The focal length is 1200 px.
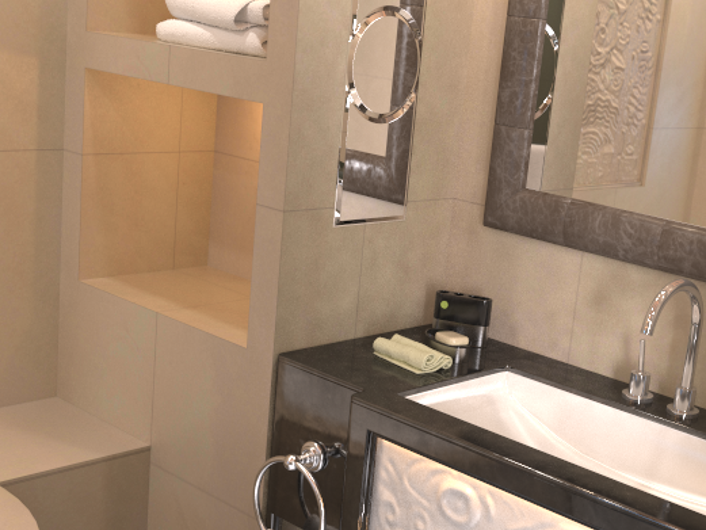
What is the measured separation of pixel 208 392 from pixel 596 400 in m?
0.81

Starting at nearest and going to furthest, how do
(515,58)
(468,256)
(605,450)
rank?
(605,450)
(515,58)
(468,256)

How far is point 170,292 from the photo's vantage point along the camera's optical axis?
9.18 feet

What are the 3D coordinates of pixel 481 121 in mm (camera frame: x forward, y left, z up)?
(2571, -276, 307)

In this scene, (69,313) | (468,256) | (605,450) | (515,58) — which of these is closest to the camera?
(605,450)

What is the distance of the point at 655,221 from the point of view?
2257mm

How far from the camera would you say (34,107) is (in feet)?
9.00

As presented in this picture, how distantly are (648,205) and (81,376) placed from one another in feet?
4.55

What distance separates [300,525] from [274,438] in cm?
18

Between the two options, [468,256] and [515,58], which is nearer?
[515,58]

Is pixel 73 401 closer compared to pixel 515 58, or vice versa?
pixel 515 58

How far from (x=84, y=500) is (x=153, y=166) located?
2.66ft

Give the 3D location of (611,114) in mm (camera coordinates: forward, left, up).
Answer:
(2317, -503, 292)

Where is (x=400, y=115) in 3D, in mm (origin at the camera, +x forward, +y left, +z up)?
(2463, -98, 304)

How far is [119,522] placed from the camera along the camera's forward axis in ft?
8.77

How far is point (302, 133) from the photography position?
7.52 ft

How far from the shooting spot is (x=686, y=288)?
2.09 meters

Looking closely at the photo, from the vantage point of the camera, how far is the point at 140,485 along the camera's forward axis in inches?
106

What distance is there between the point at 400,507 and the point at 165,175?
1.17 meters

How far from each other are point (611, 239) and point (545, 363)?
30 centimetres

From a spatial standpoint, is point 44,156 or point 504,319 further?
point 44,156

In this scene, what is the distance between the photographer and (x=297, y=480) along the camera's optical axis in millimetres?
2349

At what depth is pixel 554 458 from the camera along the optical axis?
192cm
